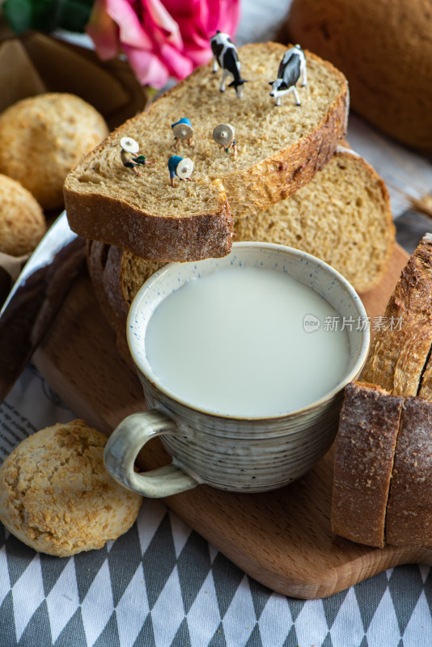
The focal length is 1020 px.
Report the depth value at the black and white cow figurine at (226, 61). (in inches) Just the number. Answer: 18.6
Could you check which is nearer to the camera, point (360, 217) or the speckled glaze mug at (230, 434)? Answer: speckled glaze mug at (230, 434)
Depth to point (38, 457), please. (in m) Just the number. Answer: 0.430
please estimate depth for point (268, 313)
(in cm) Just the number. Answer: 42.3
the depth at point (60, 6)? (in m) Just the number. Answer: 0.584
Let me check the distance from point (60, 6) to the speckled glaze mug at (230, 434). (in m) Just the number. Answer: 0.312
